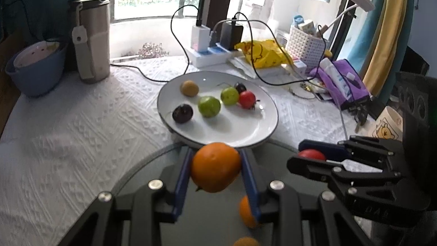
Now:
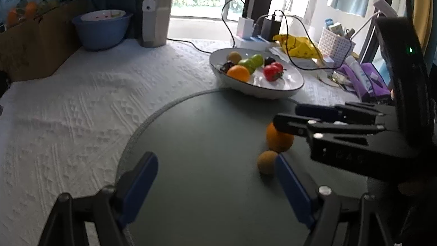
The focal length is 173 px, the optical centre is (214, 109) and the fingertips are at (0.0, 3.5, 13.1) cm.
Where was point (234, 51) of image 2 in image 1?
[188, 80]
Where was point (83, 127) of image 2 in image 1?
[43, 223]
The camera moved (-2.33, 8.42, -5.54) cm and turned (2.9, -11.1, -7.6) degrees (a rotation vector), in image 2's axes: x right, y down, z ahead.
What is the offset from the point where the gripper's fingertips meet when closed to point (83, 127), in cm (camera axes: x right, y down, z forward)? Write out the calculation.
In image 1: (43, 223)
Lens distortion: too large to triangulate
Depth by eye ≈ 16.9 cm
Right of the camera ≈ -16.4 cm
Down from the camera ≈ 2.3 cm
From the fingertips = (right, down, depth) − fingertips = (-16.4, 2.3, 16.9) − (0.0, 3.5, 13.1) = (-16.4, -1.2, 3.8) cm
Between the fingers? no
